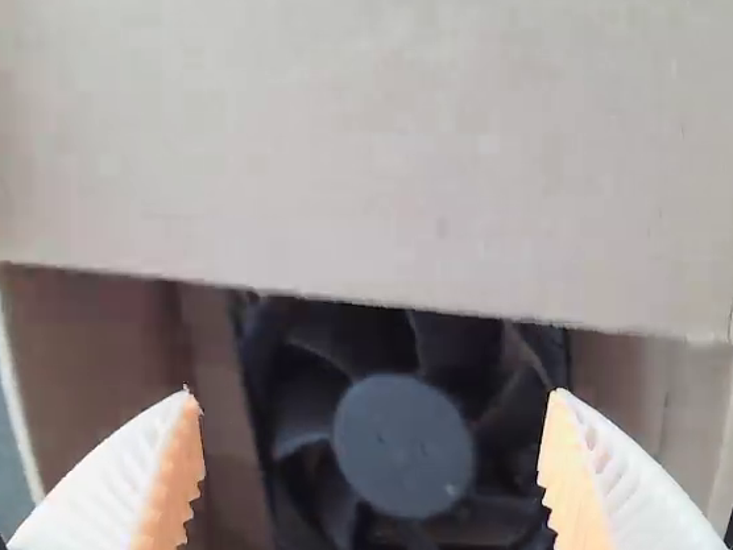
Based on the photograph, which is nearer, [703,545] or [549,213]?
[703,545]

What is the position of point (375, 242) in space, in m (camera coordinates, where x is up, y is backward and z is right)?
(0.006, -0.127, 0.001)

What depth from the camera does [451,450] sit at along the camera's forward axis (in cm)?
19.5

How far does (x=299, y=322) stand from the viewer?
0.669 feet

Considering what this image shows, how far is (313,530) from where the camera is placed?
21.9 centimetres

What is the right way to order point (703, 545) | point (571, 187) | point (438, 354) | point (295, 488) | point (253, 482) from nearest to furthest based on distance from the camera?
point (703, 545) → point (571, 187) → point (438, 354) → point (295, 488) → point (253, 482)

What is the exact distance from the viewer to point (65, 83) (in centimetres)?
13.0

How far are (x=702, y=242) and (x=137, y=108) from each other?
0.10 meters

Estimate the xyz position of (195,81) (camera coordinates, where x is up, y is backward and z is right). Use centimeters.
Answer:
(3.5, -12.3, -3.1)

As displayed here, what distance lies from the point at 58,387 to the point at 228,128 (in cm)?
10.5

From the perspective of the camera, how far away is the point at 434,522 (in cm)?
21.8

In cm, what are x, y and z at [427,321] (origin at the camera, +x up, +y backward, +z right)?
(-1.2, -19.3, 1.6)

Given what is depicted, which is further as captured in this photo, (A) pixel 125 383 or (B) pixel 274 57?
(A) pixel 125 383

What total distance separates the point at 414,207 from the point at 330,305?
8.3cm

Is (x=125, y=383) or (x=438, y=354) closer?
(x=438, y=354)

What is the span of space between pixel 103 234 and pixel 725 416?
0.13 meters

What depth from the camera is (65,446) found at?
0.19 meters

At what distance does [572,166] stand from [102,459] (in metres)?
0.09

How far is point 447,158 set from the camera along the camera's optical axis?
11.8 cm

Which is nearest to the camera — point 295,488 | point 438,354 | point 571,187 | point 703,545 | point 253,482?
point 703,545

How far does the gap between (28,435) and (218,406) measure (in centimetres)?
8.8

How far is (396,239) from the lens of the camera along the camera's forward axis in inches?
4.95

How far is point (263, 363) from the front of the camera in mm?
209
